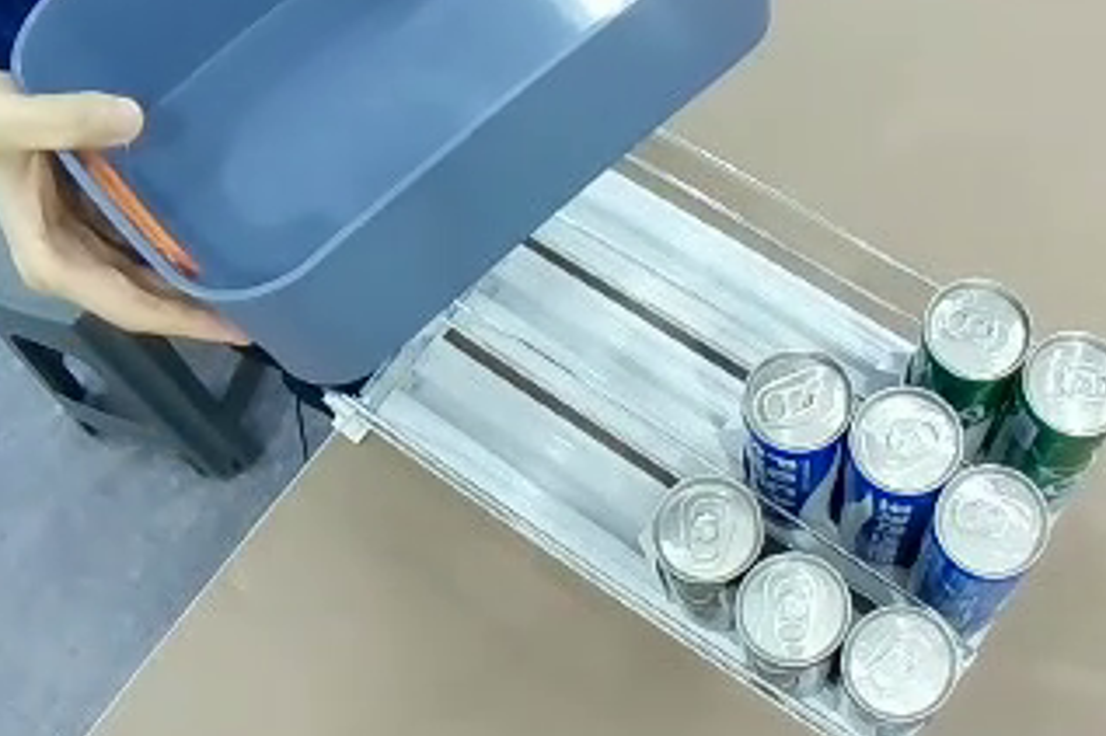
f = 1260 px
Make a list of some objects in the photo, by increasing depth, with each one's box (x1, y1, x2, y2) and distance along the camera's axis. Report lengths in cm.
1. blue soda can: [914, 464, 1050, 649], 53.1 cm
2. silver soda can: [736, 551, 851, 698], 54.8 cm
3. blue soda can: [841, 387, 963, 569], 55.1 cm
4. blue soda can: [743, 352, 855, 516], 56.4 cm
5. green soda can: [907, 279, 1029, 457], 56.5 cm
6. silver soda can: [652, 478, 764, 631], 56.7 cm

